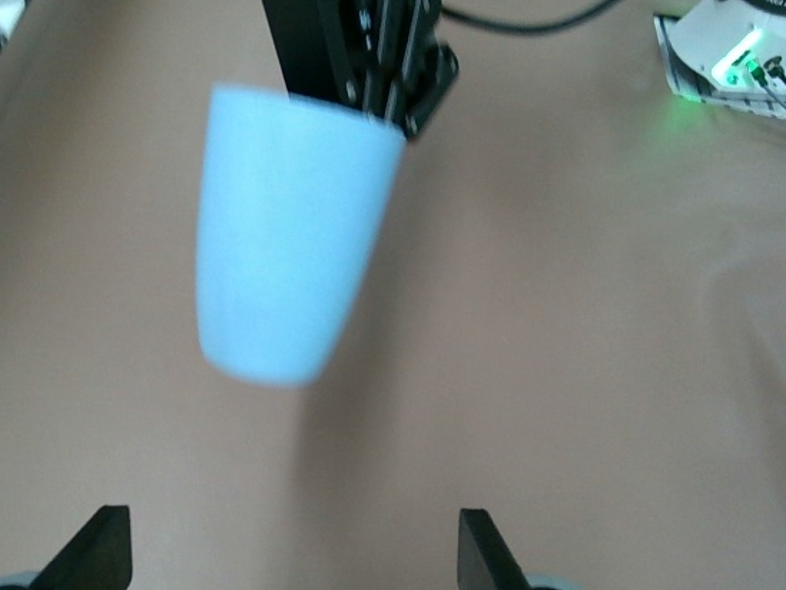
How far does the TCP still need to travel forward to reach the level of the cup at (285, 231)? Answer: 1.9 in
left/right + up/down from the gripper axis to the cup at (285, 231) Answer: 0.3 in to the left, then 3.4 in up
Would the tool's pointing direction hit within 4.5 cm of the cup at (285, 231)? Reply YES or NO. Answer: NO
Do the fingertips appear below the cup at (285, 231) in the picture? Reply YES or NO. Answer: YES
